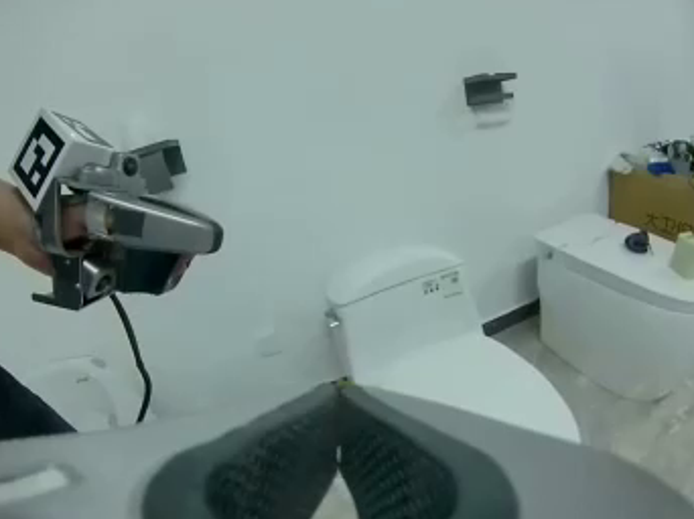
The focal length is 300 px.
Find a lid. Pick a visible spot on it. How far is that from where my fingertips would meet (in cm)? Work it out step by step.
Where the fingertips would meet: at (322, 375), depth ≈ 10.7 cm
Lid: at (386, 268), depth ≈ 78.1 cm
Ahead = object depth − fingertip depth = 78.1 − 10.7 = 67.4 cm
Right of the fingertips ≈ 12.3 cm
Down from the fingertips ≈ 4.3 cm
Distance = √(ahead² + right² + down²) = √(67.4² + 12.3² + 4.3²) = 68.6 cm
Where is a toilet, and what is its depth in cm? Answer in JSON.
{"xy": [404, 317], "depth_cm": 79.1}
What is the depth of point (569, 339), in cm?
101.2
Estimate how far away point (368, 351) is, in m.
0.771
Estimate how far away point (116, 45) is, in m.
0.717
